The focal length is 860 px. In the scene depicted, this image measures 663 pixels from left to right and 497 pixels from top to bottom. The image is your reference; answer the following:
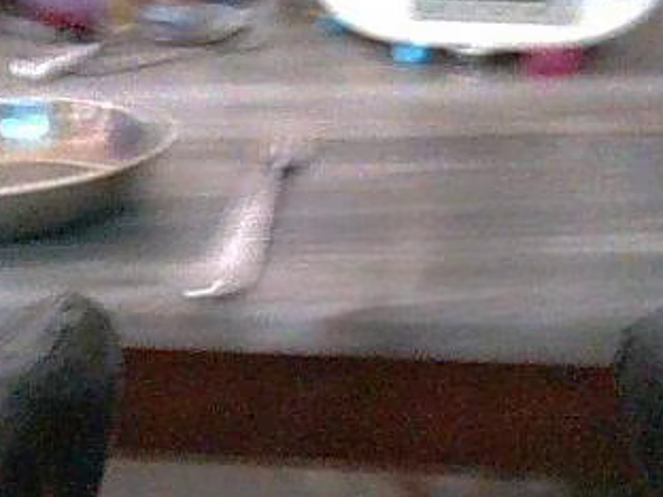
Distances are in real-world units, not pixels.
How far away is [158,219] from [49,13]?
45.8 centimetres

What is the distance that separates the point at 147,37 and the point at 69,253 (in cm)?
41.1

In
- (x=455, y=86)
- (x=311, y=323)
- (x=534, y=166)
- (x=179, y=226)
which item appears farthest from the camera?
(x=455, y=86)

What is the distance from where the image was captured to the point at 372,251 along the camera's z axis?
0.34m

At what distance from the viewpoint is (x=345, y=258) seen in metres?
0.33

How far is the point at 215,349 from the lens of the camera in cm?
30.4

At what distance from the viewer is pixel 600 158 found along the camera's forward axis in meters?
0.45

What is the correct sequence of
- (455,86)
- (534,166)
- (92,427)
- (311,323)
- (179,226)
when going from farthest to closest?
1. (455,86)
2. (534,166)
3. (179,226)
4. (311,323)
5. (92,427)

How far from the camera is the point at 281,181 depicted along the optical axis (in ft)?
1.34

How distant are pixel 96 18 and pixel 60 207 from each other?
1.484ft

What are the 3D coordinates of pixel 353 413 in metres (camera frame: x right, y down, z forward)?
(0.008, 0.062, 0.321)

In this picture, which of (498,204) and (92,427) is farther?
(498,204)

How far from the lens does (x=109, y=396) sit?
0.10 metres

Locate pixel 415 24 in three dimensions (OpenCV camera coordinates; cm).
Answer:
(6.1, -16.5, 63.9)

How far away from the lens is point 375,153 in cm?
44.9

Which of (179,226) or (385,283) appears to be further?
(179,226)

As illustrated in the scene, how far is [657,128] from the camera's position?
510 mm

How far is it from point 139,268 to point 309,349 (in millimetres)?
75

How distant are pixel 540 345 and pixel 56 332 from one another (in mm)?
234

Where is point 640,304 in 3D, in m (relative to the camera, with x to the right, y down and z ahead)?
(0.109, 0.020, 0.304)

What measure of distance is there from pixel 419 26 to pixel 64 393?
593 mm

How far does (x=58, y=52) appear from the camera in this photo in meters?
0.66

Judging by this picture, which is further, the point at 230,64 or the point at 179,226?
the point at 230,64
